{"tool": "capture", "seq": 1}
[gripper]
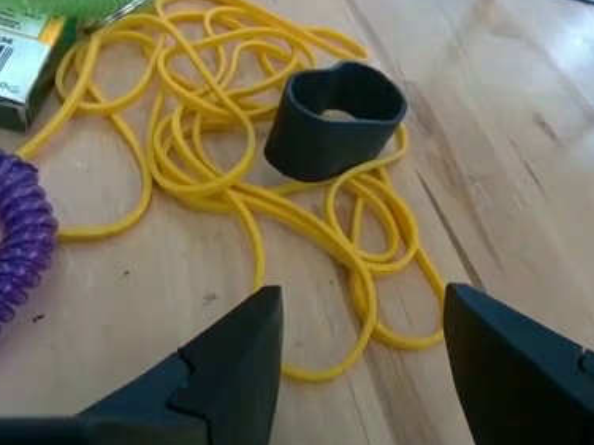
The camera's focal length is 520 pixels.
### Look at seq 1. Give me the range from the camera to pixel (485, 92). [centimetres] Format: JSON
{"answer_cm": 22}

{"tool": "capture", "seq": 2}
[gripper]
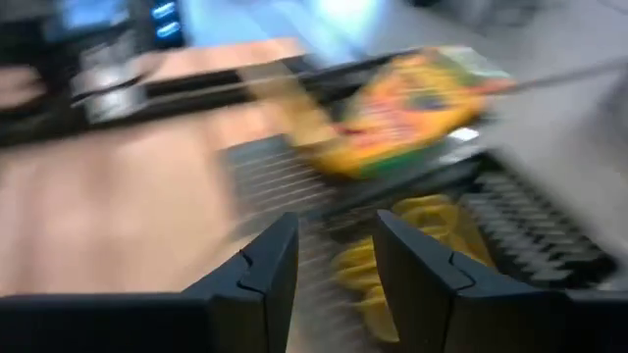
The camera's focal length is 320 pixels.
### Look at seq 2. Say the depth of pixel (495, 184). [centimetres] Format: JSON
{"answer_cm": 24}

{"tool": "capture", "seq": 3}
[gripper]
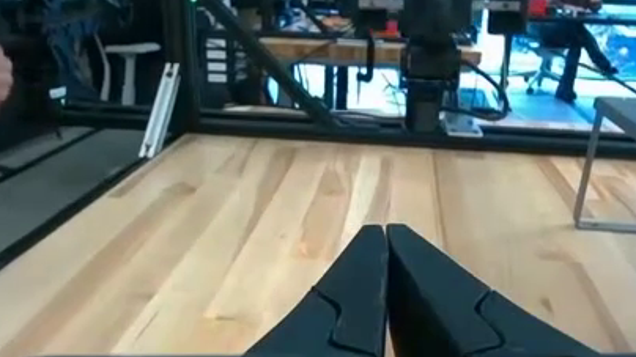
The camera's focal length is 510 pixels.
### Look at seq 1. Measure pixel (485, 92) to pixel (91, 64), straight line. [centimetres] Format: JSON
{"answer_cm": 16}

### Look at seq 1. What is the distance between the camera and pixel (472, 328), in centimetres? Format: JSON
{"answer_cm": 9}

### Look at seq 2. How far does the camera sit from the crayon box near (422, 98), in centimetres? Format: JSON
{"answer_cm": 26}

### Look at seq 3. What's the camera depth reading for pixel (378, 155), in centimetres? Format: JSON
{"answer_cm": 71}

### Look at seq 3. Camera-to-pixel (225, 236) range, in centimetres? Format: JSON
{"answer_cm": 50}

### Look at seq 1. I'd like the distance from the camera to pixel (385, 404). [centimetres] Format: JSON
{"answer_cm": 12}

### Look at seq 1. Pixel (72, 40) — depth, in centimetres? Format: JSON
{"answer_cm": 15}

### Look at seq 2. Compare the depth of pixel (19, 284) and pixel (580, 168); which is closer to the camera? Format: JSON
{"answer": "pixel (19, 284)"}

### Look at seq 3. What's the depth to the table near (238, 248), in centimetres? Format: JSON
{"answer_cm": 47}

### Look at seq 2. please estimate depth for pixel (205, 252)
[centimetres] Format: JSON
{"answer_cm": 35}

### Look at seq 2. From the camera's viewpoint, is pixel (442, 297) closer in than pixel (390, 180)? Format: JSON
{"answer": true}

